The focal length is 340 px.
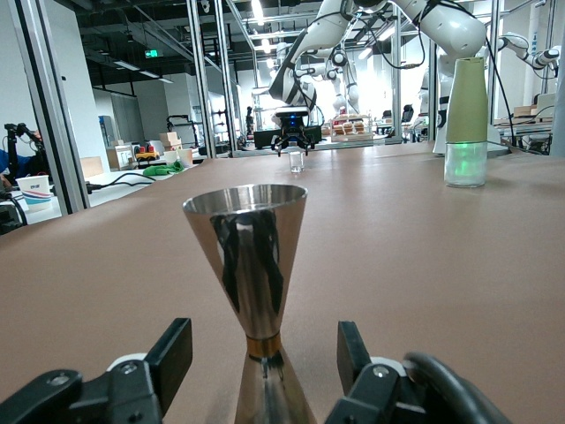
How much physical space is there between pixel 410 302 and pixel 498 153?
3.344ft

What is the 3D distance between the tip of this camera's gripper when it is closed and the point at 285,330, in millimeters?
82

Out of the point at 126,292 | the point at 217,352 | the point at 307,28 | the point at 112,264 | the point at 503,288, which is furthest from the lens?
the point at 307,28

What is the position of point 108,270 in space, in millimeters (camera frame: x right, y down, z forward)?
(-203, 63, 390)

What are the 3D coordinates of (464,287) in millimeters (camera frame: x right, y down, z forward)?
(148, 59, 280)

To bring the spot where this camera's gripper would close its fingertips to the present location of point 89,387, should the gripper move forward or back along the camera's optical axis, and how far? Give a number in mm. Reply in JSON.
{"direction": "back", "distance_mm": 55}

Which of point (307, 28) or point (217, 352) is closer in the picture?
point (217, 352)

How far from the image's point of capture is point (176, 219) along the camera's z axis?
60.2cm

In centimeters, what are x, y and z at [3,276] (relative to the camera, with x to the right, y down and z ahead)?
(-33.3, 7.1, 40.2)

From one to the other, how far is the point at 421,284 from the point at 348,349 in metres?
0.188

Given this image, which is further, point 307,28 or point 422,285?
point 307,28

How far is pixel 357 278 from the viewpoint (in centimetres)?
31.4

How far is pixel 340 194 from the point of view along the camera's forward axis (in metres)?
0.683

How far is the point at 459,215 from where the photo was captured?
18.74 inches

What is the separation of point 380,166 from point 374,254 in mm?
724

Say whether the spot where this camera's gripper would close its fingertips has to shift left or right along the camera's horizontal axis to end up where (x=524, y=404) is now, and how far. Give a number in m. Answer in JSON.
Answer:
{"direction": "right", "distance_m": 0.127}

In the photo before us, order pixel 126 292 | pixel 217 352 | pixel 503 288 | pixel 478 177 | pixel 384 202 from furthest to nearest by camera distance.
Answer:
1. pixel 478 177
2. pixel 384 202
3. pixel 126 292
4. pixel 503 288
5. pixel 217 352

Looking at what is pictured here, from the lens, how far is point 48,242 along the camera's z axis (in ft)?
1.728

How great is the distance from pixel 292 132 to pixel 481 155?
0.627 metres

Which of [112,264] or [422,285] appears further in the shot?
[112,264]

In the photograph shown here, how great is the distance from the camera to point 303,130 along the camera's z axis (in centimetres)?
114.0

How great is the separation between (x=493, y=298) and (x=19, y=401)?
0.941 feet

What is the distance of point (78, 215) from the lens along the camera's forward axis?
70.3 cm

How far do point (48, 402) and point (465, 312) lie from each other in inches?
9.78

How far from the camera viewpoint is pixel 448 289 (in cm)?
28.1

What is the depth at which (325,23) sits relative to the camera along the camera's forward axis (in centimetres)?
95.9

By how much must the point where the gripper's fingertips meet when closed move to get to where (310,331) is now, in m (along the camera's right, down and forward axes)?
(0.028, 0.019, 0.077)
